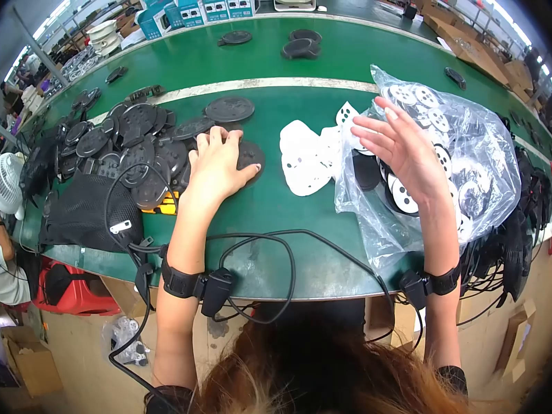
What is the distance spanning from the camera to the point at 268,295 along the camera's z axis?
0.917ft

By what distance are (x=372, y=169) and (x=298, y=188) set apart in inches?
5.24

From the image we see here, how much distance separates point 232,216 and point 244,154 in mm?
103

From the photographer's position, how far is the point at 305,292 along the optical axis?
279 mm

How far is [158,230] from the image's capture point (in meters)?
0.315

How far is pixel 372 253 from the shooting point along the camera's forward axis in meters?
0.281

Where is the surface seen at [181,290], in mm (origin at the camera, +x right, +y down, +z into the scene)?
(-115, 103, 228)

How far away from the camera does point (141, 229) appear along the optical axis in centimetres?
30.8

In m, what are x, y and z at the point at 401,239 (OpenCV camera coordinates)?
(0.201, 0.052, 0.294)

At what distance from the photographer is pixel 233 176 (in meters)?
0.257

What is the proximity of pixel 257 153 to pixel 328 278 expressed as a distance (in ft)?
0.735

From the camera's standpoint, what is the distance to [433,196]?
0.632 ft

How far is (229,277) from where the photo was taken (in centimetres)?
25.1

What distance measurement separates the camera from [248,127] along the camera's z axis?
1.183ft

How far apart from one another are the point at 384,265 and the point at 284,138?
25.7cm

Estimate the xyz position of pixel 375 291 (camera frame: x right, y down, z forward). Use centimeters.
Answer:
(15.0, 12.6, 27.6)

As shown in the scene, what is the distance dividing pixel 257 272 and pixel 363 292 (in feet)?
0.524

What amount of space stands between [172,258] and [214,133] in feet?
0.593
